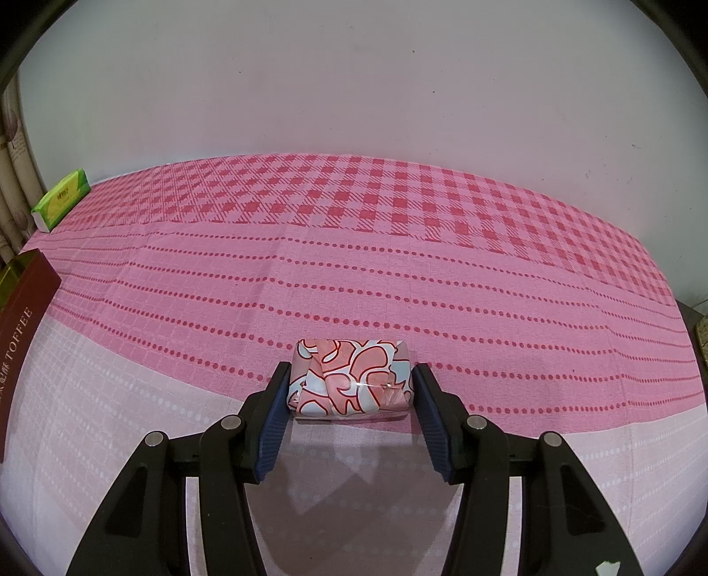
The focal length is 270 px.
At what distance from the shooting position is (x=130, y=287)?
0.531 feet

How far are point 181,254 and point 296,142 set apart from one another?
19.6cm

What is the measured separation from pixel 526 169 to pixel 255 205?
0.30 m

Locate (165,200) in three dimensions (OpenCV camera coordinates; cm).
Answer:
(-21.5, -11.4, 24.4)

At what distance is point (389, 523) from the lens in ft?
0.27

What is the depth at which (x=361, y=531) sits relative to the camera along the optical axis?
80mm

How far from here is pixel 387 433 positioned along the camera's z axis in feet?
0.35

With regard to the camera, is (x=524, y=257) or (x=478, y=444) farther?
(x=524, y=257)

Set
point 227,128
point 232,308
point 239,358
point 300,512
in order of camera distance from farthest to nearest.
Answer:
point 227,128, point 232,308, point 239,358, point 300,512

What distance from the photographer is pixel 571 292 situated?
0.522 ft

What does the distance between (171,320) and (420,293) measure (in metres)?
0.16

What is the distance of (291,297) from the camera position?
155mm

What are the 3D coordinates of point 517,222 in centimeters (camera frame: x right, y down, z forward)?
(15.4, -7.2, 21.1)

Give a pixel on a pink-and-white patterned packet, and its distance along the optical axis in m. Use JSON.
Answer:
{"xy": [349, 376], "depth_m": 0.102}

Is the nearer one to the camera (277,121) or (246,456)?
(246,456)

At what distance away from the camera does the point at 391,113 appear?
0.24m

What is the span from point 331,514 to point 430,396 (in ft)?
0.21

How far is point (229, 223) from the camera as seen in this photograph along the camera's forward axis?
0.20 m

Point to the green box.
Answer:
(61, 199)
